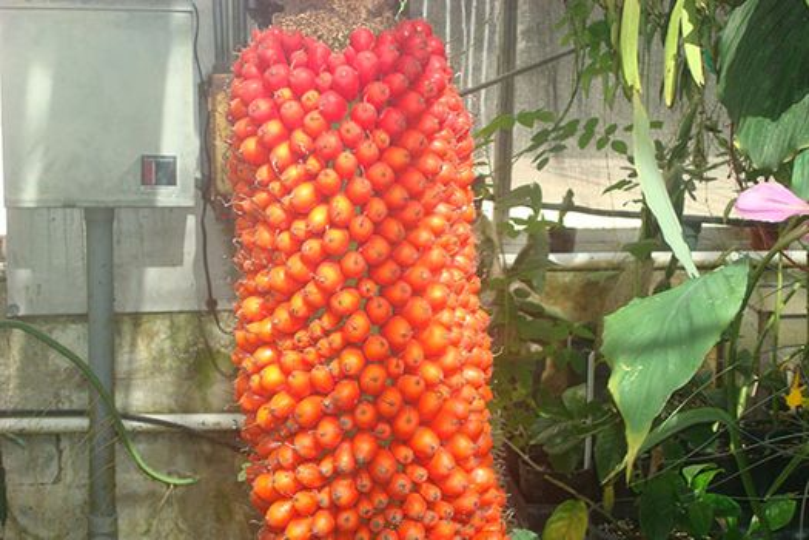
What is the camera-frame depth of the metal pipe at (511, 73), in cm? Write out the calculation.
Edge pixels: (459, 95), (573, 50)
Physical size parallel to the image plane ~ 18.7 cm
Size in the image = sqrt((573 - 459)**2 + (95 - 50)**2) = 123 px
Focal length ~ 1060 px
Distance = focal length * physical size / size in the image = 1060 * 18.7 / 123 = 161.2 cm
